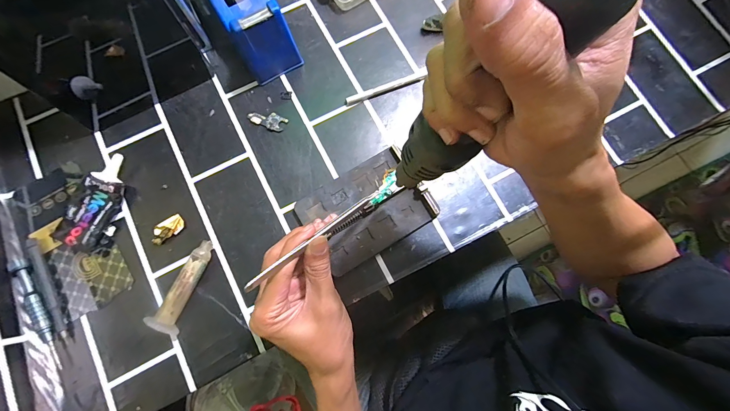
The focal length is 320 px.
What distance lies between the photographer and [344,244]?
0.322 m

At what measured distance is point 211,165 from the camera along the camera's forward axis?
347 mm

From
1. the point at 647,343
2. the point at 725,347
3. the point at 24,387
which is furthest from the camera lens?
the point at 24,387

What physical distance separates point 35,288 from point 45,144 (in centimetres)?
16.0

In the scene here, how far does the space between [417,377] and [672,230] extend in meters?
1.271

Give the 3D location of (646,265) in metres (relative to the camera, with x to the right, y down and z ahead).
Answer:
(0.243, 0.052, 0.275)

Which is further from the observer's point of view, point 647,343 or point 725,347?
point 647,343

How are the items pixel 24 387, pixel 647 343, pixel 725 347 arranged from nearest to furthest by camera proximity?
pixel 725 347
pixel 647 343
pixel 24 387

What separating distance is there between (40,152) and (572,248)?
55.4 cm

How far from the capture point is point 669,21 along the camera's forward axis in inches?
15.17

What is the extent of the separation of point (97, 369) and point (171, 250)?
124 mm

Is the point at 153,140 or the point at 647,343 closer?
the point at 647,343

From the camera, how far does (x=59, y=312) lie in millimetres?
307

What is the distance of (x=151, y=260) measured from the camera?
0.323 meters

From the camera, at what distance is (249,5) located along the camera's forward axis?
33.7 centimetres

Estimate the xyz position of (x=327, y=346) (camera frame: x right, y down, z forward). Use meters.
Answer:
(-0.029, 0.109, 0.246)

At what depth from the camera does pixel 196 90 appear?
0.367 meters

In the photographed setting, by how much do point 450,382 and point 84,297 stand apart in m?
0.398

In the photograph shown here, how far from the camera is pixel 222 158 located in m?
0.347

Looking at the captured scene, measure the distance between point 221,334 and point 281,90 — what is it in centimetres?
26.6

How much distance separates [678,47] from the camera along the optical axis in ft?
1.239

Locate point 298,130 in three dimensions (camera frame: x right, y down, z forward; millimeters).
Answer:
(-75, -83, 355)

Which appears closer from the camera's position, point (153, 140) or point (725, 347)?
point (725, 347)
